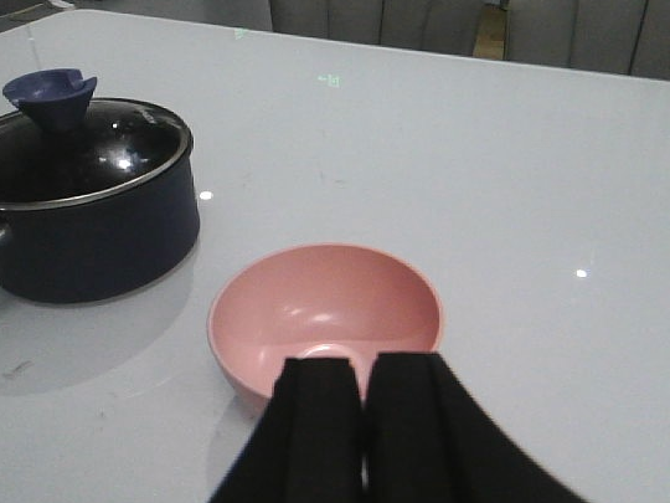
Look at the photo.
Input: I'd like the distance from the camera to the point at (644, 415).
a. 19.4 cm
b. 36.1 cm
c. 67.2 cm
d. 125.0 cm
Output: b
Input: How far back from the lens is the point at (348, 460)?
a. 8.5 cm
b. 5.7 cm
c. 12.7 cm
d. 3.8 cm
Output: a
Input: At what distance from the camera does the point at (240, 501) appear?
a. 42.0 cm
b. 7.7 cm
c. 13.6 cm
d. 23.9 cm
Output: b
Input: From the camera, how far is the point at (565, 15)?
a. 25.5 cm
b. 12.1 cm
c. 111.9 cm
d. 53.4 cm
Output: c
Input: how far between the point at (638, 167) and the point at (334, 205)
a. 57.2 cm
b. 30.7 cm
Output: b
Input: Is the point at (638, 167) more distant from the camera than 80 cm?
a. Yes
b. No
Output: b
